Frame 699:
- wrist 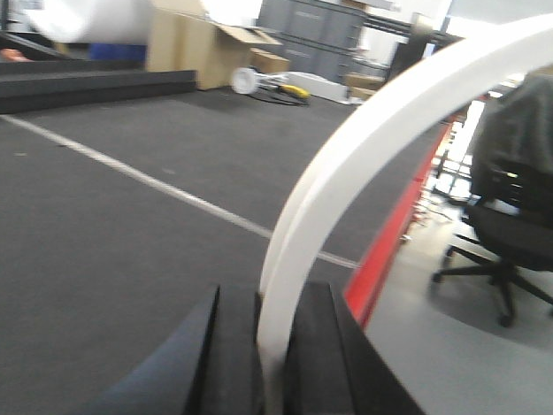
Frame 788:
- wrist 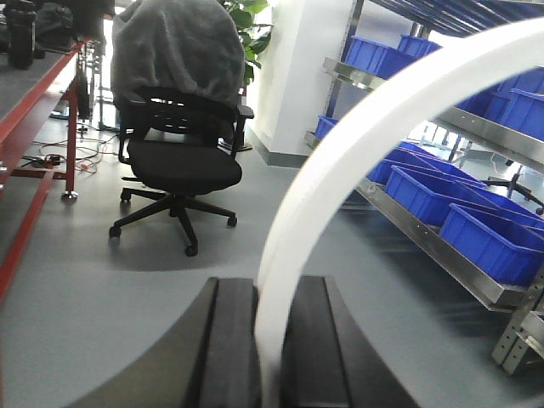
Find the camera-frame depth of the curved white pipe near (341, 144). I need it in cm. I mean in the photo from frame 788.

8.1 centimetres.

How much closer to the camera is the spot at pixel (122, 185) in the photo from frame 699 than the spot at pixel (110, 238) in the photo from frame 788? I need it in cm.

109.4 centimetres.

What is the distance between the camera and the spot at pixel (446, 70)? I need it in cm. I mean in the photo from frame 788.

7.7 centimetres.

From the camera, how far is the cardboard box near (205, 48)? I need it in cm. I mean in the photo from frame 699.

159.4 centimetres.

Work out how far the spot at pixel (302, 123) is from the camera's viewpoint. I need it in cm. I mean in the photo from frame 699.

161.3 centimetres.

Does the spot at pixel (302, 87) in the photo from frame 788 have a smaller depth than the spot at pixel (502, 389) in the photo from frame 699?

Nope.

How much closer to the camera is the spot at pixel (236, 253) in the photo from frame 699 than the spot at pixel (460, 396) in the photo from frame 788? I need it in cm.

80.0 centimetres.

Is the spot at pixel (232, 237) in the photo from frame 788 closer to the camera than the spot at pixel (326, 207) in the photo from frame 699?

Nope.

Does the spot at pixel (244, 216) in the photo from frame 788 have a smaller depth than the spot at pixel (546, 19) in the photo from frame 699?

Nope.

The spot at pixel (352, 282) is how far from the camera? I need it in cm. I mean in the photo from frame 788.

202.4 centimetres.

